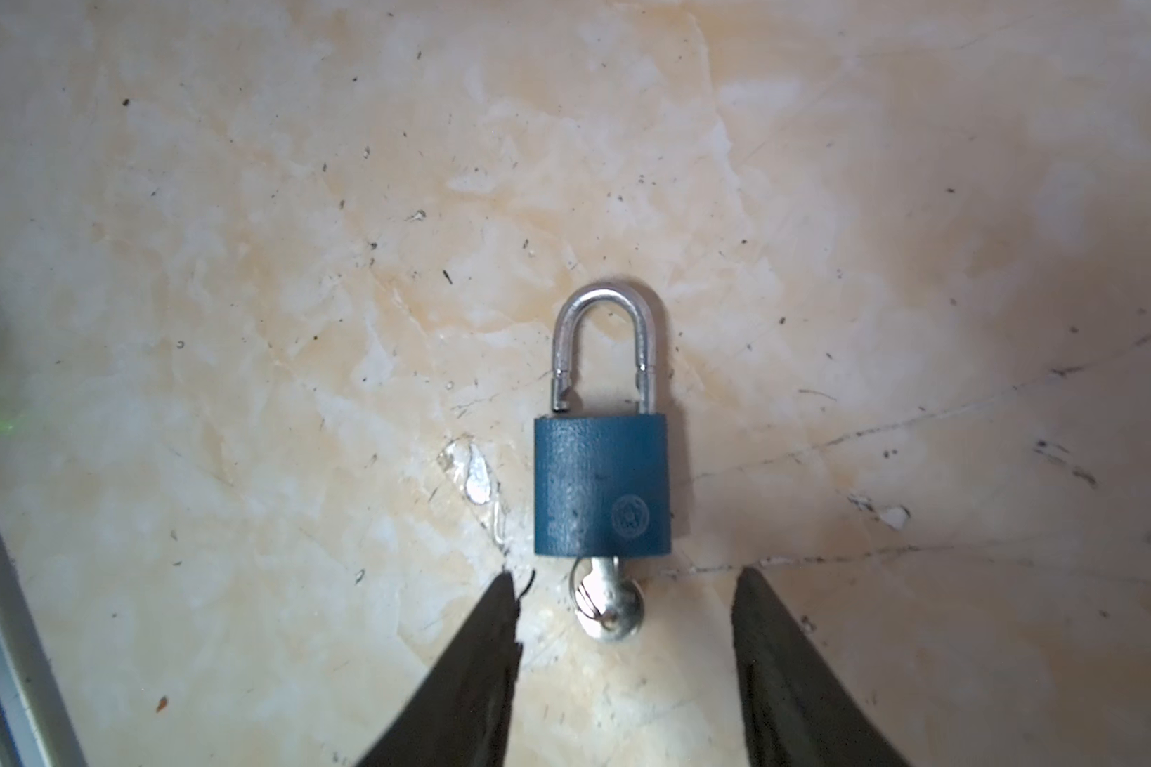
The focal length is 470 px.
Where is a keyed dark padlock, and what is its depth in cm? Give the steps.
Location: (600, 458)
Opposite edges: (535, 464), (667, 459)
Apparent size = sqrt((667 - 535)**2 + (464 - 459)**2) = 132 px
Actual size ~ 3.6 cm
Distance = focal length * actual size / apparent size = 470 * 3.6 / 132 = 12.8 cm
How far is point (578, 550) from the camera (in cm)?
12.4
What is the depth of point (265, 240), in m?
0.169
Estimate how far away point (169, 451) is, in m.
0.163
